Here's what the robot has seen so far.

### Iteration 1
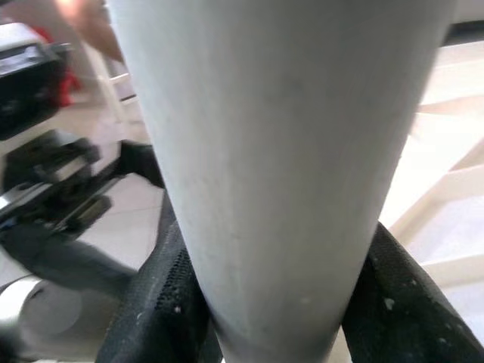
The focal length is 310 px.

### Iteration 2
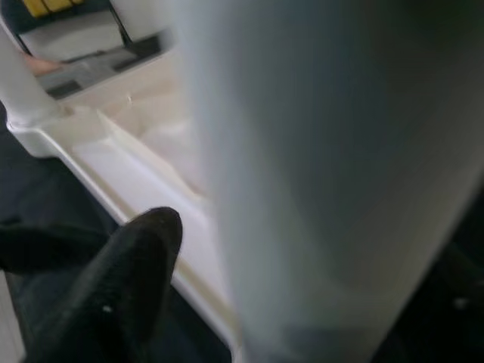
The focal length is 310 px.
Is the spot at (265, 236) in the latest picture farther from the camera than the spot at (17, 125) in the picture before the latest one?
No
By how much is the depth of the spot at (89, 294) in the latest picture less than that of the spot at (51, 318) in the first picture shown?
197 mm
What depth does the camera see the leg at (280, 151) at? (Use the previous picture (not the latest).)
43 mm
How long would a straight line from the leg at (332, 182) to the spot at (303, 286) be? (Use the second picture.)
23 mm
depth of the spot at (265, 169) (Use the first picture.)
45 mm
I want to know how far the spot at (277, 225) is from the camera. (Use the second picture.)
69 mm
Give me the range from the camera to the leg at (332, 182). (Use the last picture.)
58 mm
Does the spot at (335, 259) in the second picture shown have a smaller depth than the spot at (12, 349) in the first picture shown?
Yes
